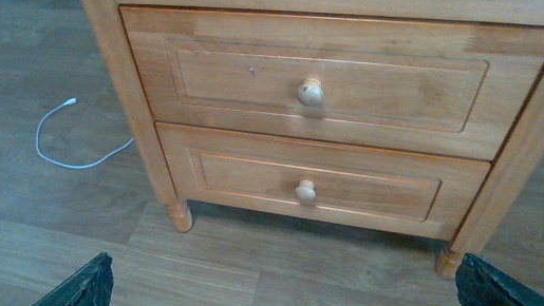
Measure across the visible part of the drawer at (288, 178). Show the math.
True size ≈ 37.5 cm
Endpoints: (168, 164), (472, 201)
Size in pixels = √((472 - 168)² + (201 - 164)²) = 306 px
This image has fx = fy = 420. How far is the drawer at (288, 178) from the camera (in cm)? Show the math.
Depth = focal length × true size / size in pixels = 420 × 37.5 / 306 = 51.5 cm
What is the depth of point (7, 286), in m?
0.678
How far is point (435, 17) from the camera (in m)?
0.330
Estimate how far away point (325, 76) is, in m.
0.398
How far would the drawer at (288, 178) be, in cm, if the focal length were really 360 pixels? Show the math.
Depth = focal length × true size / size in pixels = 360 × 37.5 / 306 = 44.1 cm
